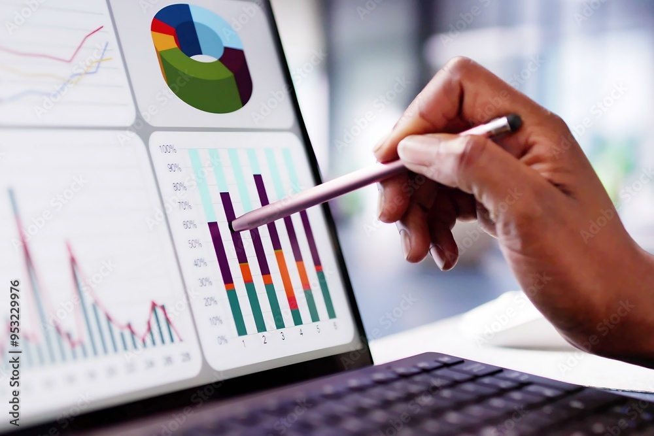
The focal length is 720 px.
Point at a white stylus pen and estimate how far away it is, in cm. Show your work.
Location: (351, 181)
Endpoints: (231, 228), (518, 118)
Span in pixels = √((518 − 231)² + (228 − 118)²) = 307 px
Physical span ≈ 13.8 cm
Distance = focal length × physical span / span in pixels = 720 × 13.8 / 307 = 32.4 cm
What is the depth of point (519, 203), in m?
0.315
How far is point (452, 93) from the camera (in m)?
0.371
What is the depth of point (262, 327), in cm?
32.0
